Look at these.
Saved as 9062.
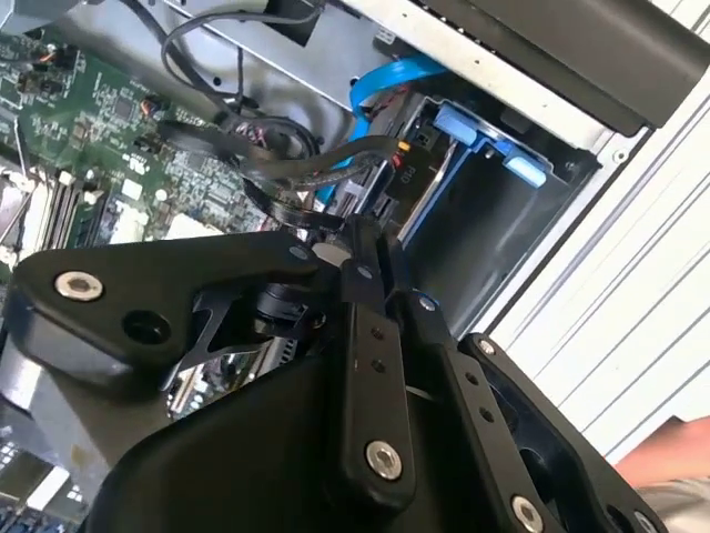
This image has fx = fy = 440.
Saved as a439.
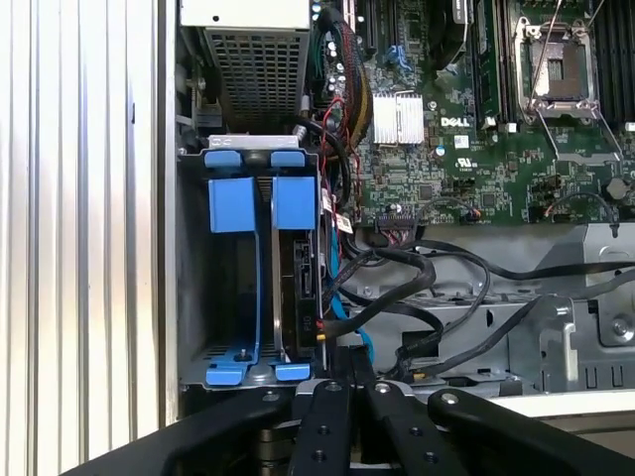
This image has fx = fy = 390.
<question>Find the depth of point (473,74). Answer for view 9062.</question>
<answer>14.8 centimetres.</answer>
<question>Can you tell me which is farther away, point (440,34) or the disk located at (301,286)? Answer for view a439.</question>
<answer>Point (440,34).</answer>
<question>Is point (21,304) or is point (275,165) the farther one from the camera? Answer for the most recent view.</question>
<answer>Point (21,304).</answer>
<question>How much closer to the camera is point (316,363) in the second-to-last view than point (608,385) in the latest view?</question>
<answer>17.3 centimetres.</answer>
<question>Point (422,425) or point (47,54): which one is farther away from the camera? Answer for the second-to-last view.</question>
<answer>Point (47,54).</answer>
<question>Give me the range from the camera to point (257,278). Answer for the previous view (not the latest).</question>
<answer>9.9 centimetres.</answer>
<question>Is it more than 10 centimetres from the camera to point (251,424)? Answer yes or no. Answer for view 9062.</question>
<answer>No.</answer>
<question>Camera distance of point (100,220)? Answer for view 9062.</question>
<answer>33.7 centimetres.</answer>
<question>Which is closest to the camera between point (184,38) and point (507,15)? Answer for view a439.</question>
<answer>Point (184,38).</answer>
